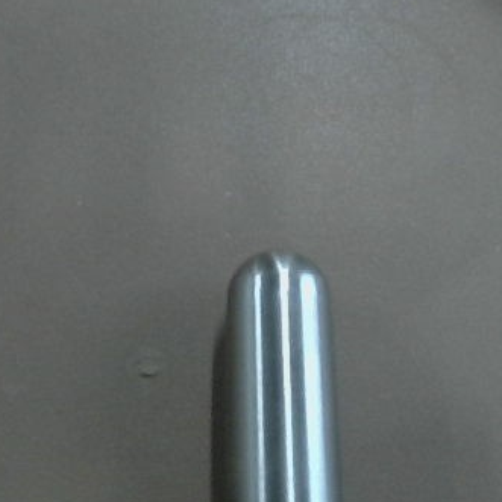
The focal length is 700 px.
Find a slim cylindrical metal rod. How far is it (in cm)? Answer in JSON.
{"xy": [278, 325], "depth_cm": 14.7}
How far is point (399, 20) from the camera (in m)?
0.214
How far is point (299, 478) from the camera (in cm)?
13.2
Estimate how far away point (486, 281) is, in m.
0.187
